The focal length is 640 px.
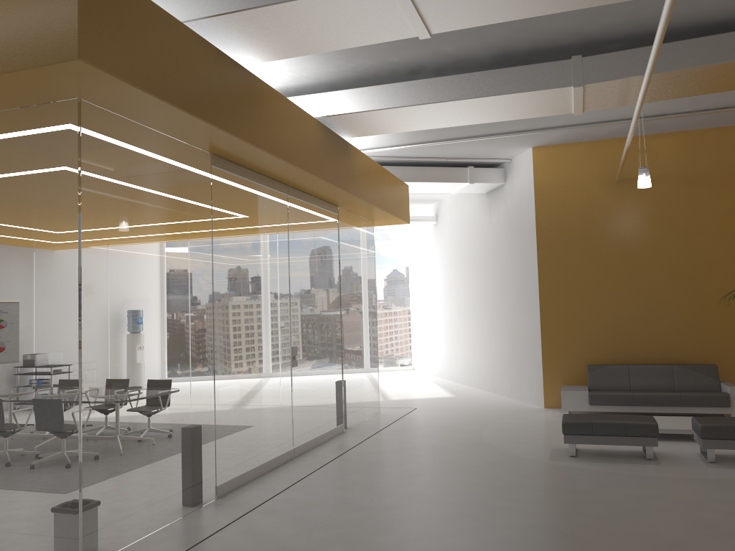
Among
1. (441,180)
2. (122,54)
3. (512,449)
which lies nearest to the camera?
(122,54)

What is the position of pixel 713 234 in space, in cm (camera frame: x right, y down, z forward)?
(550, -65, 1012)

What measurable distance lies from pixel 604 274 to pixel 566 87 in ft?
15.5

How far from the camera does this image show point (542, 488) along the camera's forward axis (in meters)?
5.99

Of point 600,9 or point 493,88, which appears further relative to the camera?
point 493,88

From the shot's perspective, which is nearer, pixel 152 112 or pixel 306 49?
pixel 152 112

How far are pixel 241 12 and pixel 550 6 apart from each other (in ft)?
8.11

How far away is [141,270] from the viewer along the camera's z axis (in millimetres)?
5087

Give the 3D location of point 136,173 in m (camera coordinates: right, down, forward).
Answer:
(-1.84, -0.81, 5.08)

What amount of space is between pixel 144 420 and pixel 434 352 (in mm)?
12258

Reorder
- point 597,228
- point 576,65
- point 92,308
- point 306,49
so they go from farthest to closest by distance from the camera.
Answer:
1. point 597,228
2. point 576,65
3. point 306,49
4. point 92,308

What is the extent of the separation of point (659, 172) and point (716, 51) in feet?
14.4

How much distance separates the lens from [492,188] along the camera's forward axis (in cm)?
1265

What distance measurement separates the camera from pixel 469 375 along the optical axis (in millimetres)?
14246

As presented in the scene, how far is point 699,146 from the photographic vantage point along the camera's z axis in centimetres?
1025

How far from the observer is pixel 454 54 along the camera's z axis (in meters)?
6.97

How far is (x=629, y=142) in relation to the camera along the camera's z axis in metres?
8.07

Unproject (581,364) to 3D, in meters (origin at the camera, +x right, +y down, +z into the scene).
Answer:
(3.59, 1.48, 10.65)

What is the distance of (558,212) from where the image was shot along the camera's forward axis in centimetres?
1089

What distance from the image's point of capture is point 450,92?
7.10 m

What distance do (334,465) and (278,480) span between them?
2.65 ft

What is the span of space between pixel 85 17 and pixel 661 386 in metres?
9.20

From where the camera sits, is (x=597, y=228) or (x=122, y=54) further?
(x=597, y=228)
